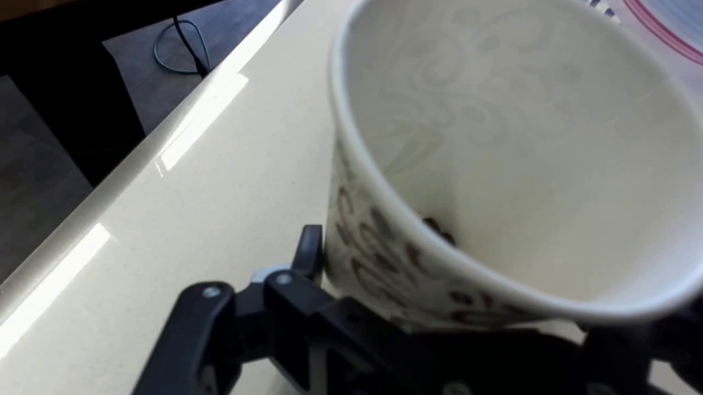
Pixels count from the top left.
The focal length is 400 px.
> Distance of pixel [155, 100] from the lens? Round it. Reply in plain English.
Along the camera's viewing axis, pixel [155, 100] is 118 cm out.
> Can you tell me which is farther away, pixel [248, 44] or pixel [556, 50]? Reply in plain English.
Between pixel [248, 44] and pixel [556, 50], the object deeper in the scene is pixel [248, 44].
> Pixel [496, 203] is how far from the camera? Round it. Reply in plain English.
By my estimate, pixel [496, 203] is 14 cm from the camera.
> Which of pixel [661, 62] and pixel [13, 214] is at the greater distance from the camera? Reply in plain English.
Comparing pixel [661, 62] with pixel [13, 214], the object at greater depth is pixel [13, 214].
> How far does the camera sit from pixel [650, 156]? Round it. Reply in plain English.
Pixel [650, 156] sits 10 cm from the camera.
> Give me the direct distance from pixel [155, 100] to pixel [650, 156]. Round it. Reply in plain English.
The vector from pixel [155, 100] to pixel [650, 156] has a length of 130 cm.
> Determine the distance from pixel [13, 214] to pixel [496, 203]. Round it. Reply in plain English.
The distance separating pixel [13, 214] and pixel [496, 203] is roughly 116 cm.
